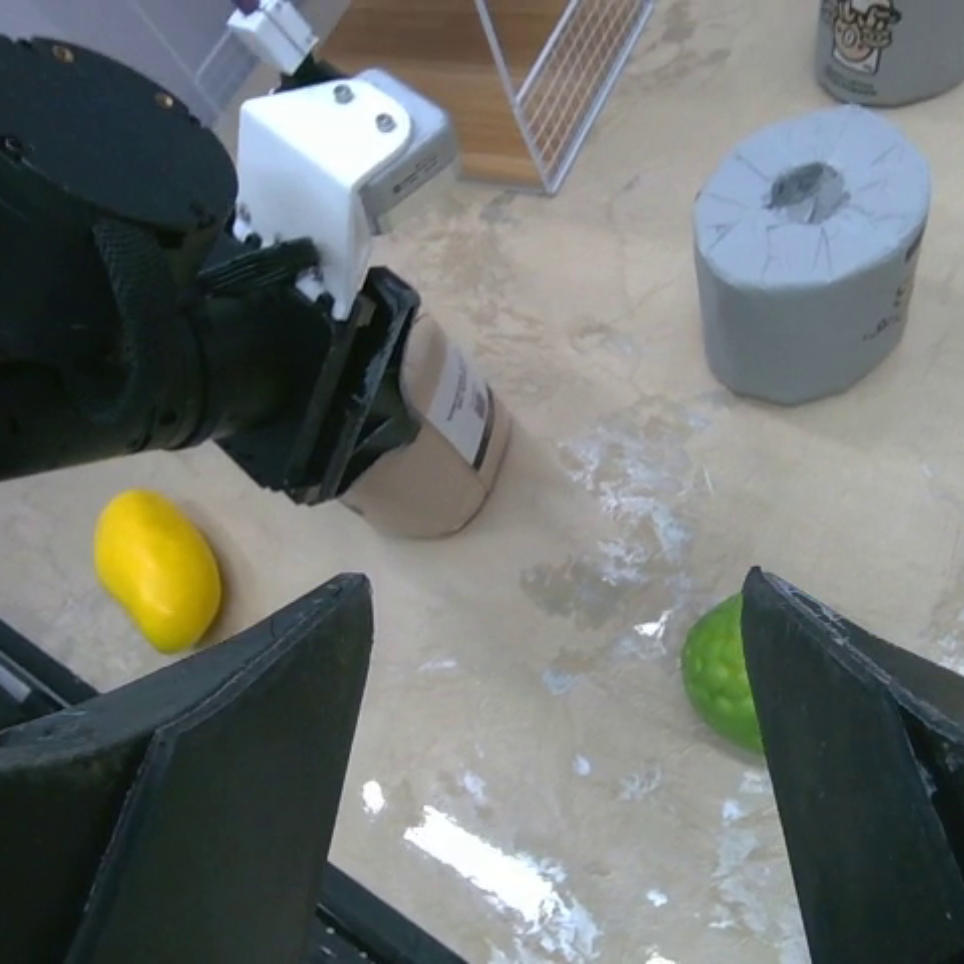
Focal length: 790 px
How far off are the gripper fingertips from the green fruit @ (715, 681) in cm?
Approx. 22 cm
